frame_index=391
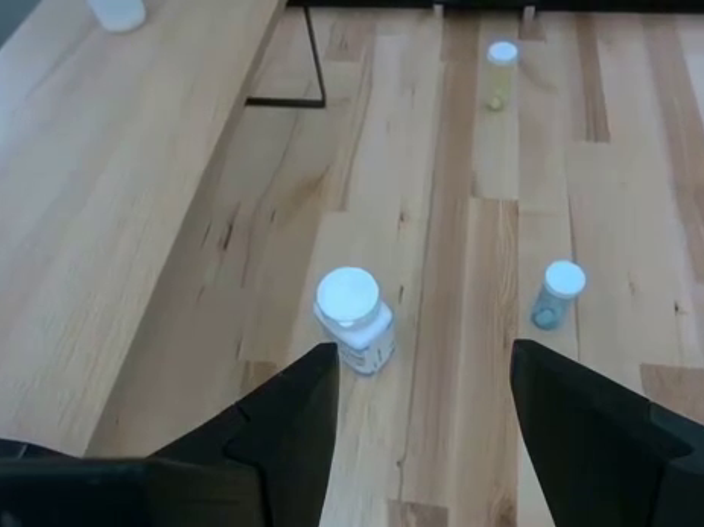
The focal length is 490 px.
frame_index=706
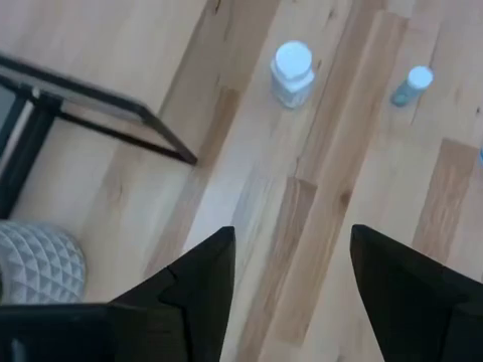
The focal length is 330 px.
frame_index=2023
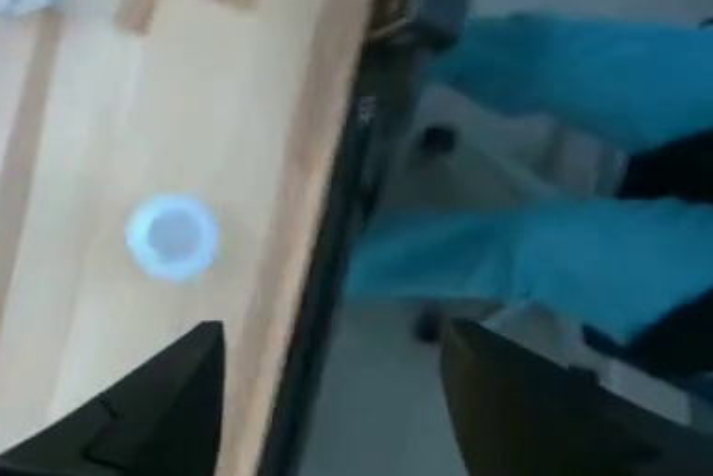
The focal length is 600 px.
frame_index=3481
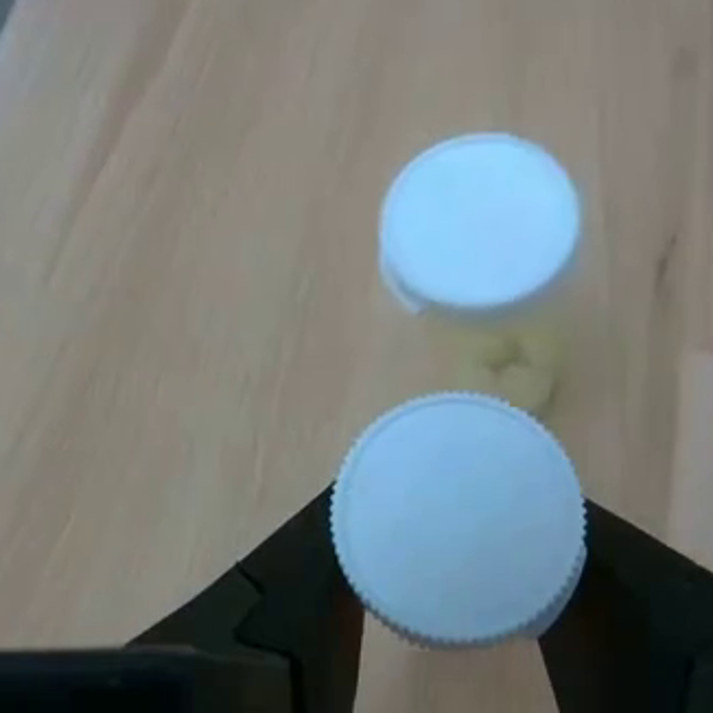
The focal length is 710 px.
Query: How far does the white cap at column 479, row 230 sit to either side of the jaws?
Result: right 0.3 cm
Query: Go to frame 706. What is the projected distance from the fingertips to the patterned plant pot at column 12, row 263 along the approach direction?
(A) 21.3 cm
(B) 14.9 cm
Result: (B) 14.9 cm
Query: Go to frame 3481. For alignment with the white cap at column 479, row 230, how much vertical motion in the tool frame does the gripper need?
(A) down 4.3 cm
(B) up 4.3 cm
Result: (B) up 4.3 cm
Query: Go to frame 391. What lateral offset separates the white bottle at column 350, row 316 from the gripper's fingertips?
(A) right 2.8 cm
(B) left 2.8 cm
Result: (B) left 2.8 cm
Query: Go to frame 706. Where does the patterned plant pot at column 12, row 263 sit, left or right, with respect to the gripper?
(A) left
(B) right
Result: (A) left
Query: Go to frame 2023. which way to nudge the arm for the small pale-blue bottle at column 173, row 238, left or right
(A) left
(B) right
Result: (A) left
